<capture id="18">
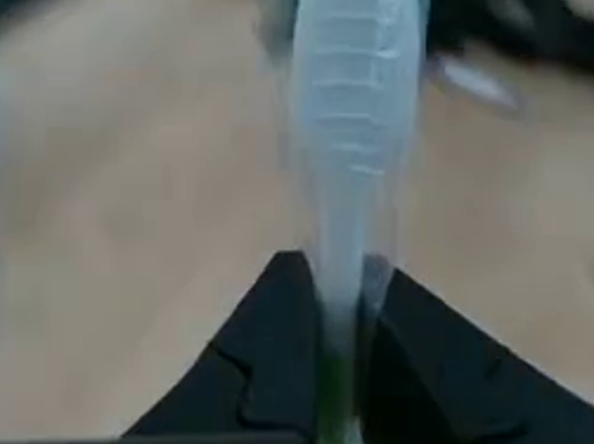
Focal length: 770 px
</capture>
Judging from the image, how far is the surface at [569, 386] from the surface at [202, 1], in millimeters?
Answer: 411
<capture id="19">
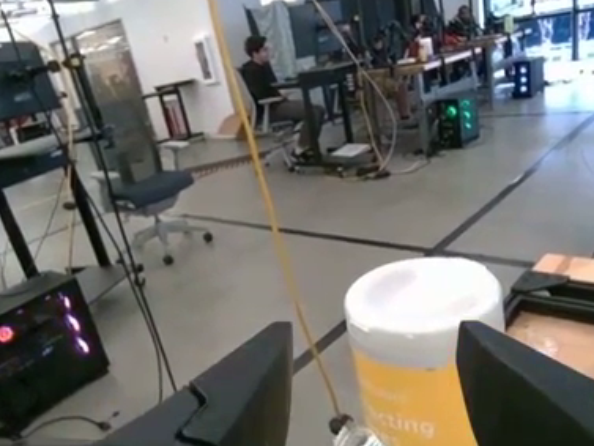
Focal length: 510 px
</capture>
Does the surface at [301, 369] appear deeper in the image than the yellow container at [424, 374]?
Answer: Yes
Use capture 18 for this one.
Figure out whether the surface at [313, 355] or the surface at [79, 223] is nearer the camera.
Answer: surface at [313, 355]
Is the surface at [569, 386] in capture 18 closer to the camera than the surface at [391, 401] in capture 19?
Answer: No
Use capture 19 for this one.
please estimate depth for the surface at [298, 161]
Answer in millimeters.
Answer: 4886
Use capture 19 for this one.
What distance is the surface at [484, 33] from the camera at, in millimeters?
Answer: 5300
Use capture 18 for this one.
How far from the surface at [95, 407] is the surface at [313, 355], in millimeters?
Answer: 300
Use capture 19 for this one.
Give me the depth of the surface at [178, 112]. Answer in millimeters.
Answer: 6460
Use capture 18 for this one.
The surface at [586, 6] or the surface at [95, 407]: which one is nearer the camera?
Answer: surface at [95, 407]
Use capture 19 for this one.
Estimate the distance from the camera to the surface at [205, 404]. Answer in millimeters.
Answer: 69
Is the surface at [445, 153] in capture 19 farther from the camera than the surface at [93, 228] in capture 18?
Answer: Yes
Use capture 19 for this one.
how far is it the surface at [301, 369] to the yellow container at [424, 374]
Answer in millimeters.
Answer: 1821
